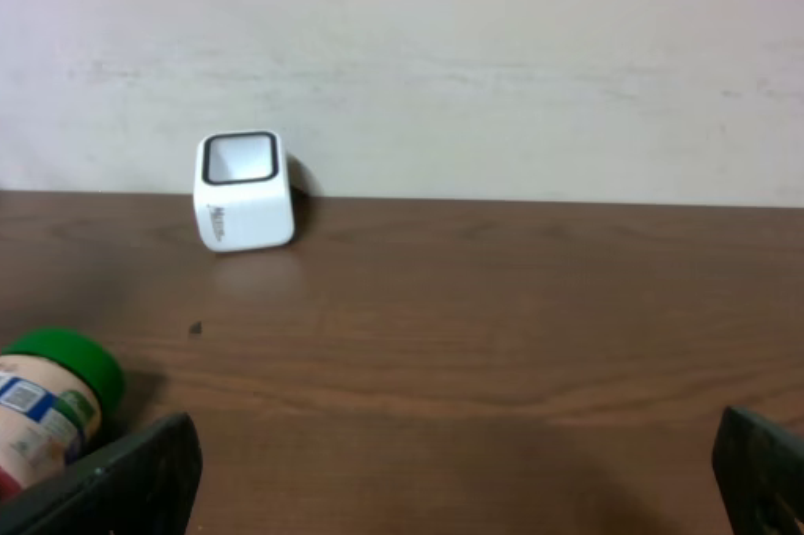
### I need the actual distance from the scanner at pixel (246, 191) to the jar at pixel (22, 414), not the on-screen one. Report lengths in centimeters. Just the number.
27.5

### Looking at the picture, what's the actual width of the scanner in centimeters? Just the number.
8.7

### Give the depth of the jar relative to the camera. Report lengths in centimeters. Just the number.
24.0

